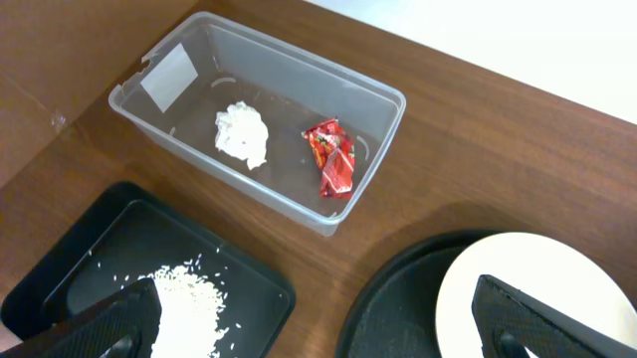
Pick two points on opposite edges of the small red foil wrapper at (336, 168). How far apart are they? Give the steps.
Actual size ≈ 10.9 cm
Edge pixels: (322, 123), (346, 198)
Size in pixels = √((346 - 322)² + (198 - 123)²) = 79 px
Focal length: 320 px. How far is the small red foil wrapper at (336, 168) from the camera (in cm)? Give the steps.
Distance from the camera = focal length · actual size / size in pixels = 320 · 10.9 / 79 = 44.2 cm
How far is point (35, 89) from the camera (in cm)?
41.7
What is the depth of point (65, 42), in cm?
42.4
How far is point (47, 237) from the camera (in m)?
0.406
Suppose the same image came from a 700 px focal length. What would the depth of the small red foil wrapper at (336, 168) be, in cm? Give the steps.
Distance from the camera = focal length · actual size / size in pixels = 700 · 10.9 / 79 = 96.6 cm
